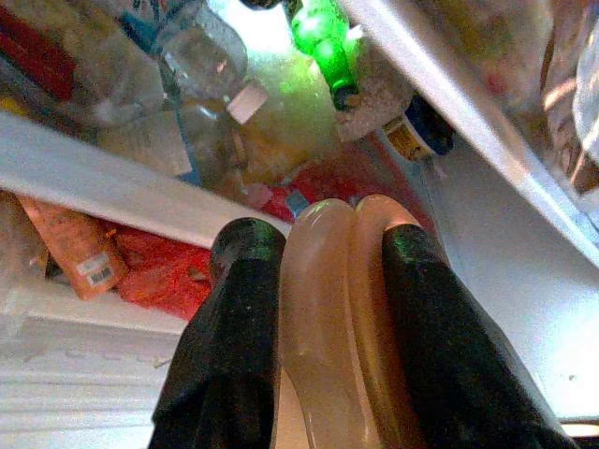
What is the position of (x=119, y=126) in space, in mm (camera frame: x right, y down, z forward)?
(-165, -86, 337)

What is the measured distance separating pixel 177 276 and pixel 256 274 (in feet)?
1.136

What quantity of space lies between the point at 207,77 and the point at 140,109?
4.19 inches

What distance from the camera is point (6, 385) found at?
0.434 meters

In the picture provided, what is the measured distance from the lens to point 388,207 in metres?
0.102

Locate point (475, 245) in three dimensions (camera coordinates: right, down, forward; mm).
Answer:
(215, 29, 464)

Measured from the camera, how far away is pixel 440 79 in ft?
0.428

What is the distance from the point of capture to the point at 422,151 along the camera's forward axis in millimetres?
523

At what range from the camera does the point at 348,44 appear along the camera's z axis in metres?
0.413

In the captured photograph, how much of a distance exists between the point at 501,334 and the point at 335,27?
42.0 centimetres

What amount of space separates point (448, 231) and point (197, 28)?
15.21 inches

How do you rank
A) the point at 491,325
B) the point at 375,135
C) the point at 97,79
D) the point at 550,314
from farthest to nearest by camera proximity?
the point at 375,135 > the point at 550,314 > the point at 97,79 > the point at 491,325

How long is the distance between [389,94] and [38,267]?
1.223 ft

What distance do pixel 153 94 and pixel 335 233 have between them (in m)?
0.320

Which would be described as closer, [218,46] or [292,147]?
[218,46]

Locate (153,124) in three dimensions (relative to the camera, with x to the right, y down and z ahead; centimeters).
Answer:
(-13.5, -8.9, 34.2)

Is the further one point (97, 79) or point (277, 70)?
point (277, 70)

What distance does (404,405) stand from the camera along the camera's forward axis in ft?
0.207

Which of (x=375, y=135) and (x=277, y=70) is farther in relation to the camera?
(x=375, y=135)

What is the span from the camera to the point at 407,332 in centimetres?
6.4

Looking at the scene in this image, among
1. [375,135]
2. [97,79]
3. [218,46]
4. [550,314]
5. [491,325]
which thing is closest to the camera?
[491,325]

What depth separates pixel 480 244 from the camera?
0.461m

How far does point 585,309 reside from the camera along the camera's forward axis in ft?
1.247
